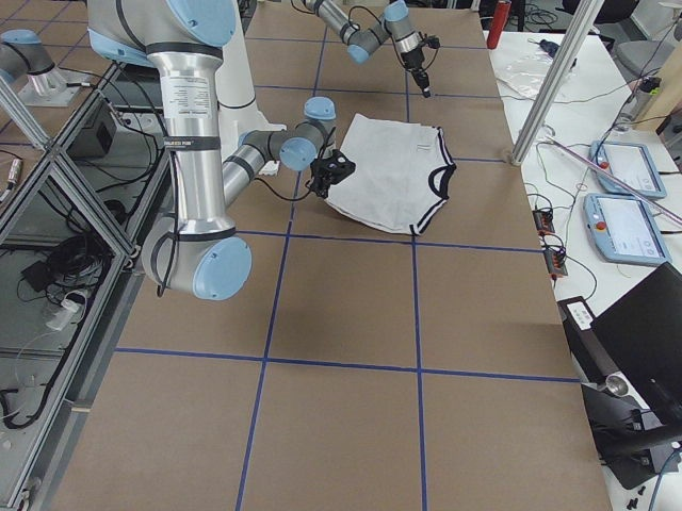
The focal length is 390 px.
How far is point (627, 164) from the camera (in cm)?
186.1
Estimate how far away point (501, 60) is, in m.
2.055
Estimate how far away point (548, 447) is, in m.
0.907
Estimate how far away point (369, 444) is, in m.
0.908
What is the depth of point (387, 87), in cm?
172.0
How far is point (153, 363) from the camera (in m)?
1.016
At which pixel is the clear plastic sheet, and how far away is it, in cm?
(526, 71), 197.2 cm
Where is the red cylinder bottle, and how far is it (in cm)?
(500, 18), 198.1 cm
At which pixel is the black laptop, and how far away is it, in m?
(642, 332), 0.866 m
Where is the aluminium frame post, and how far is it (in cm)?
(585, 17), 101.4 cm
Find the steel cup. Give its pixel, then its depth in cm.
(617, 383), 105.3 cm
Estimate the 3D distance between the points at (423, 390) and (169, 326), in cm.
69.4
